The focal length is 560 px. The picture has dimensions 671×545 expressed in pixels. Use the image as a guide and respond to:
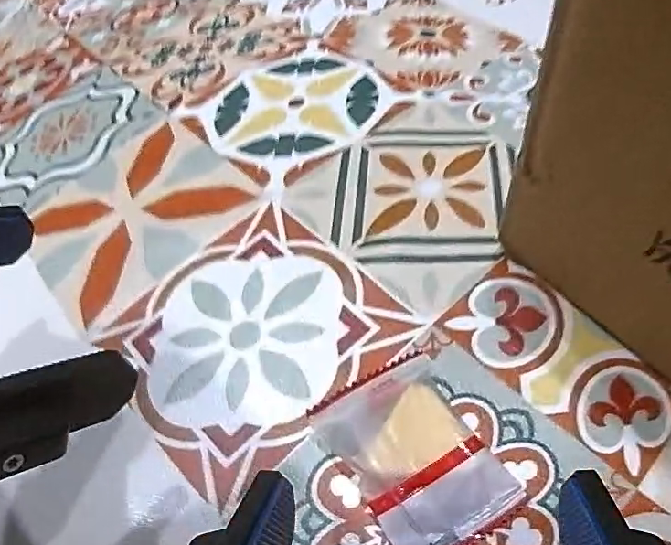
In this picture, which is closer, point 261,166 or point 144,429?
point 144,429

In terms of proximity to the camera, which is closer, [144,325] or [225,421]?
[225,421]

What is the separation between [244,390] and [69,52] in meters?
0.30

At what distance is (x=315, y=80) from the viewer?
293mm

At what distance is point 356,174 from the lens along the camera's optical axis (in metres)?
0.24

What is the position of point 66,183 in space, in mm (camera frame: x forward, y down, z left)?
(262, -47, 138)

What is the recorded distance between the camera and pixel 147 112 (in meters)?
0.29

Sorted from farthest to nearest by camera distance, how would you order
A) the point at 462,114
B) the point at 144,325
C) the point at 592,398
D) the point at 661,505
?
the point at 462,114, the point at 144,325, the point at 592,398, the point at 661,505

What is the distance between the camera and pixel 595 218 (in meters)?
0.16

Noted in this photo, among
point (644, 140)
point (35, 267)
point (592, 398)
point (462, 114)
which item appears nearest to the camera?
point (644, 140)

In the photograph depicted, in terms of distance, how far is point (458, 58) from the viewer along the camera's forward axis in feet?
0.98

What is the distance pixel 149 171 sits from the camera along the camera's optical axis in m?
0.26

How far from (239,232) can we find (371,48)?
150mm

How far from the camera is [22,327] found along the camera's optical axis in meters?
0.21

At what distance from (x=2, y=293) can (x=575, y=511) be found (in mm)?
240

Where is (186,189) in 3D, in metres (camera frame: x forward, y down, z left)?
(0.248, -0.038, 0.068)

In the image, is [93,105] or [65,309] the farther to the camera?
[93,105]

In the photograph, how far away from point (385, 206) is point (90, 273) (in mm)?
128

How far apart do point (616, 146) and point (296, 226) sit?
0.430 ft

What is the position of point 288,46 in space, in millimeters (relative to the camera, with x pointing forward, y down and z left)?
(317, -134, 31)

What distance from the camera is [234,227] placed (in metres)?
0.23

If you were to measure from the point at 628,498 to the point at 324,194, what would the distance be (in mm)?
168

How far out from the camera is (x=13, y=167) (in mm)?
277
